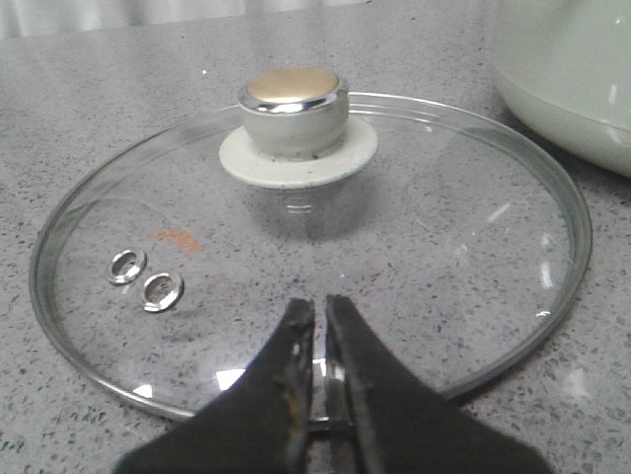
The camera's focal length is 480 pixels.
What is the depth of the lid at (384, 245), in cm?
20.4
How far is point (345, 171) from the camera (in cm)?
19.7
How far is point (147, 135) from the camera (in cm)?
32.9
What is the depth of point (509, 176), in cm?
24.8
